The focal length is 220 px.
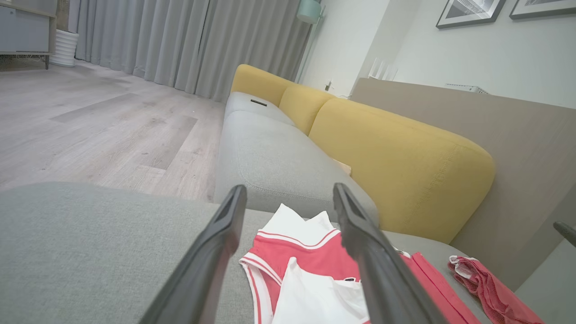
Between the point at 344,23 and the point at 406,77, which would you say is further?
the point at 344,23

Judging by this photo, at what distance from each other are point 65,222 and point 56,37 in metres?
3.129

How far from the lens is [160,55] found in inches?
121.05

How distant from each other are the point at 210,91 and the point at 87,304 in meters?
3.717

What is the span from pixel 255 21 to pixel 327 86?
5.843 feet

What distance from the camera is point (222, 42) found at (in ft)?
10.598

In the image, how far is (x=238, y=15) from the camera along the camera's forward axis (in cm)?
313.2

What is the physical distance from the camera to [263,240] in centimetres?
35.4

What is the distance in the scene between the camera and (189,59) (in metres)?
3.212

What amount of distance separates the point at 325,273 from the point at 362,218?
11.22 inches

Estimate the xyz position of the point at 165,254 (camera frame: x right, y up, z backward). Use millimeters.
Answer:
(-157, -107, -280)

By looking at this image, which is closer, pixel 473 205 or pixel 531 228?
pixel 531 228

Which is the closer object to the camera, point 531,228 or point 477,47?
point 531,228

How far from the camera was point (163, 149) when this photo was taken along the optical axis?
4.548 ft

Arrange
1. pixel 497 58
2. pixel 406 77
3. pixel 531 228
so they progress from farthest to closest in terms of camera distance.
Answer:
pixel 406 77 → pixel 497 58 → pixel 531 228

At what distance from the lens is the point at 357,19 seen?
2.098m

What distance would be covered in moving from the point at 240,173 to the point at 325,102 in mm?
1197

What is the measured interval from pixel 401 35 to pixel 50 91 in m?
2.823

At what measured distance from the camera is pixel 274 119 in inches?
62.96

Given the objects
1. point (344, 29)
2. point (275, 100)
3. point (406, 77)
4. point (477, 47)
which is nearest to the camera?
point (477, 47)

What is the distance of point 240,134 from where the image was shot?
1.013 m

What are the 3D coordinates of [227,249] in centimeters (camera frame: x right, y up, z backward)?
(-2.1, -2.8, -7.7)

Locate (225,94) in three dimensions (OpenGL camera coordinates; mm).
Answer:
(-1003, 1250, -3528)
